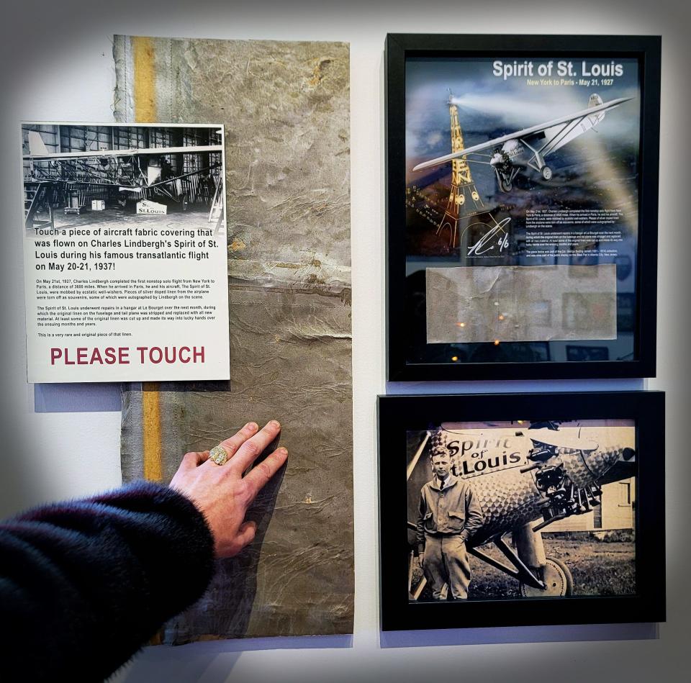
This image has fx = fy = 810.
(1) What's the minimum gripper opening that fits around the white informational placard?
Solution: approximately 8.5 inches
(2) the black picture frame at (396,224) how wide
Solution: approximately 11.7 inches
(3) Would the aged fabric with yellow stripe go between two walls 20 inches apart?
Solution: yes
(4) Can u tell how long the aged fabric with yellow stripe is
Solution: approximately 25.4 inches
(5) Say the depth of the black picture frame at (396,224).
Solution: approximately 34.7 inches
